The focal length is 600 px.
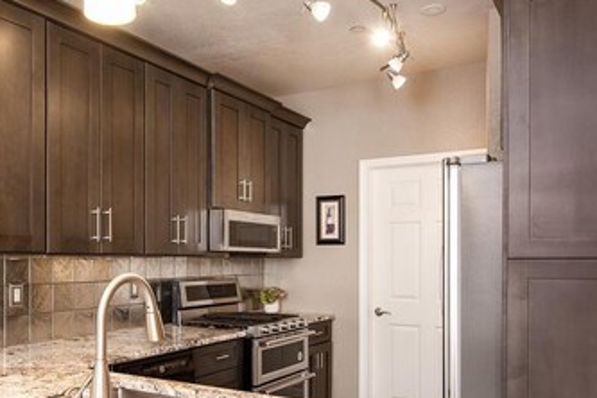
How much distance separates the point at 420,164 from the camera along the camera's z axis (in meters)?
4.65

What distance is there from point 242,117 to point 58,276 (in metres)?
1.75

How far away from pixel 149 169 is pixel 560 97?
2.00 meters

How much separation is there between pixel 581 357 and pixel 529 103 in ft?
3.18

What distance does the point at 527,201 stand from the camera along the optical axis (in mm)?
2473

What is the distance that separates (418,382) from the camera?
453 centimetres

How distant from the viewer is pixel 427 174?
183 inches

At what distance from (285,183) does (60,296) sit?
2164 mm

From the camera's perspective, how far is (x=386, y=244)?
15.6 ft

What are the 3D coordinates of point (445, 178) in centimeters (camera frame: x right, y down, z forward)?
(63, -8, 281)

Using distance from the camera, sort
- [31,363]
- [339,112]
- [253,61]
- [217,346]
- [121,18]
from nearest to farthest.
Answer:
[121,18] → [31,363] → [217,346] → [253,61] → [339,112]

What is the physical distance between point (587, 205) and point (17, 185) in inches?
87.5

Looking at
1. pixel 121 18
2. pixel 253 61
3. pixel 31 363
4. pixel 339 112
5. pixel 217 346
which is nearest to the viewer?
pixel 121 18

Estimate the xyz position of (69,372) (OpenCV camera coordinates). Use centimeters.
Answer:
(-88, 66, 216)

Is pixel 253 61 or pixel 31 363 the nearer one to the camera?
pixel 31 363

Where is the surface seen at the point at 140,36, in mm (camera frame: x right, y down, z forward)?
(-916, -930, 3495)

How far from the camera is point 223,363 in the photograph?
133 inches

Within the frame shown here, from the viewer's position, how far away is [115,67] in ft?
10.2

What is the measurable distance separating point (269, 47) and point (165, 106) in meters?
0.82

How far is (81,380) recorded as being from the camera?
200 centimetres

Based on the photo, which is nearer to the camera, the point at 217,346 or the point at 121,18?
the point at 121,18

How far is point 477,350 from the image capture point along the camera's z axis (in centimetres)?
263
